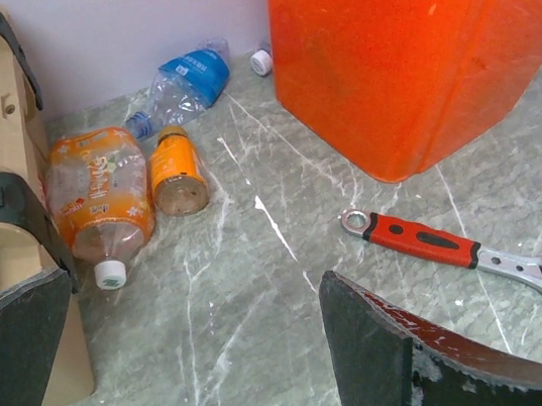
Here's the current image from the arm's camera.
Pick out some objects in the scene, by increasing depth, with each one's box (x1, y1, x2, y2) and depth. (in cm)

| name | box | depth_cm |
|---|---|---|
| large orange-labeled plastic bottle | [46, 127, 154, 290] | 45.2 |
| small orange bottle | [150, 126, 209, 216] | 48.3 |
| blue-labeled water bottle | [124, 37, 230, 140] | 61.0 |
| small white bottle | [250, 38, 273, 77] | 63.9 |

